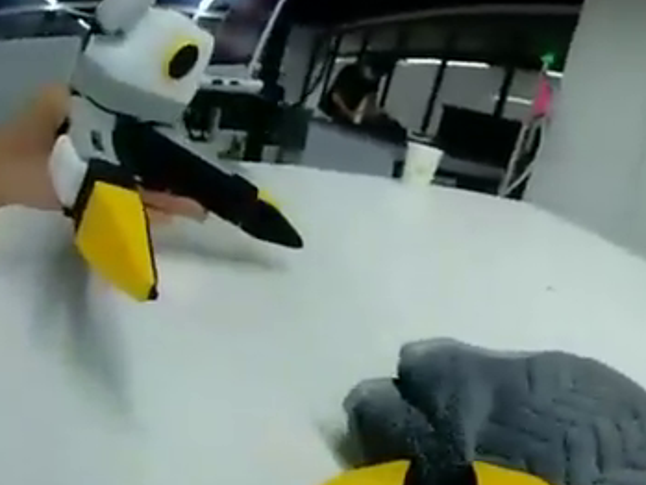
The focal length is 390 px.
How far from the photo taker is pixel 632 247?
6.169 feet

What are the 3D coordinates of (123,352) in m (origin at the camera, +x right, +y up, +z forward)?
(-0.098, -0.048, 0.166)

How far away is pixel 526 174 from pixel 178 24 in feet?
8.684

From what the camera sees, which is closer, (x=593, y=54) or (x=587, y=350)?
(x=587, y=350)

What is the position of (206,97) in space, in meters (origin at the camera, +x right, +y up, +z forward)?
(-0.163, 0.192, 0.486)

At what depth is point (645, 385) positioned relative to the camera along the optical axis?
193 mm

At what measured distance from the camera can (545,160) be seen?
7.536 ft

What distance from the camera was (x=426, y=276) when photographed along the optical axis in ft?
1.054

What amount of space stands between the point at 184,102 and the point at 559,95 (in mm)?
2715

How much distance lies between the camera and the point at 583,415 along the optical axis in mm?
119

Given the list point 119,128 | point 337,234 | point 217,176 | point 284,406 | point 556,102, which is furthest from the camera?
point 556,102

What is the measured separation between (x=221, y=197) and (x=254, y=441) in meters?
0.171

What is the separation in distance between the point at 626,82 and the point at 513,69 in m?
1.343

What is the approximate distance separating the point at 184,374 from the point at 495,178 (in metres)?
2.663

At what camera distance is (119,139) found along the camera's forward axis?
0.701 ft

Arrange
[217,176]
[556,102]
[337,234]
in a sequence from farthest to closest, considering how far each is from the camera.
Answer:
1. [556,102]
2. [337,234]
3. [217,176]

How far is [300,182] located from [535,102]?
2.342 metres

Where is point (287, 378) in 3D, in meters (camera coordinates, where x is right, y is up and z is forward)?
(-0.018, -0.061, 0.172)

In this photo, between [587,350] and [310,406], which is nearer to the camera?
[310,406]

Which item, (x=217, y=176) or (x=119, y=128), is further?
(x=217, y=176)

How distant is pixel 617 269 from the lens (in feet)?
1.665

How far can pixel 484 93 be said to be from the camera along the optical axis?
3354 mm

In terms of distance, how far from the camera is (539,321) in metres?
0.271
